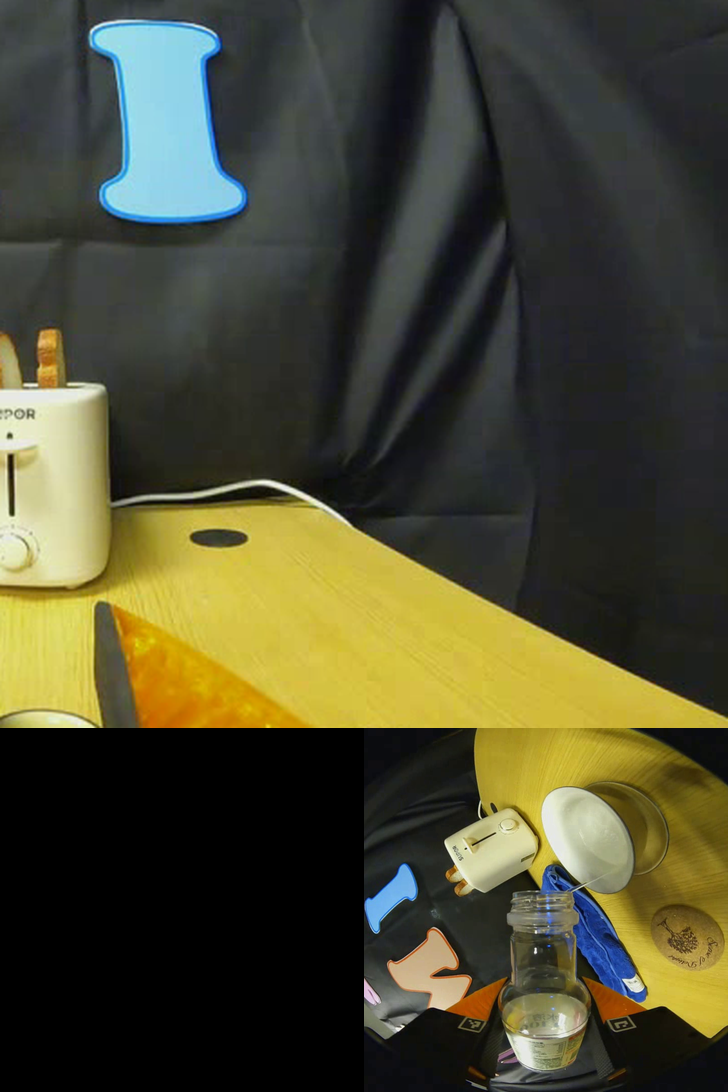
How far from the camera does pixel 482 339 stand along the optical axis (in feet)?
2.477

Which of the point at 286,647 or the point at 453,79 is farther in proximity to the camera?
the point at 453,79

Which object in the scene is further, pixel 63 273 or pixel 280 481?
pixel 280 481

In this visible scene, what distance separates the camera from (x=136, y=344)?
1.951ft

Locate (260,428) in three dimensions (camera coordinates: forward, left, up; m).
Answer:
(0.671, 0.121, -0.086)

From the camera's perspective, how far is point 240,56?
65.0cm

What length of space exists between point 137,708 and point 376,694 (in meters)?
0.235

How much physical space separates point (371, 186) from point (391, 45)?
264mm

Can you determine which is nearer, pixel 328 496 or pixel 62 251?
pixel 62 251

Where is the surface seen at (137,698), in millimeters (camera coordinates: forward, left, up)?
(89, 34, -74)

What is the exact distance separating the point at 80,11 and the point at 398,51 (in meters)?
0.443

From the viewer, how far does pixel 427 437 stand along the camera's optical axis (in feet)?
2.484

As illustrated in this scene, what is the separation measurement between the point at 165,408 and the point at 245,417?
0.095 m

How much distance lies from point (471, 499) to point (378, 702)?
0.514 m

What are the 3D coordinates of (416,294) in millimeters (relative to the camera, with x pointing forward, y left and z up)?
(722, -70, 93)

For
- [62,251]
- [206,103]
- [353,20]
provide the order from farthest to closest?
[353,20]
[206,103]
[62,251]

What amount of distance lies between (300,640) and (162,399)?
14.75 inches

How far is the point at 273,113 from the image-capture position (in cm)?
66.3

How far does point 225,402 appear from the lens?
64.6 cm

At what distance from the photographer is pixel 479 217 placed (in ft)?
2.453

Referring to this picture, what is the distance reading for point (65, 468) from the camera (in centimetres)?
35.5

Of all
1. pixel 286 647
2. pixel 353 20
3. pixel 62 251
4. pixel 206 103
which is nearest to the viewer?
pixel 286 647

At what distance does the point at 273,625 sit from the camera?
358 mm
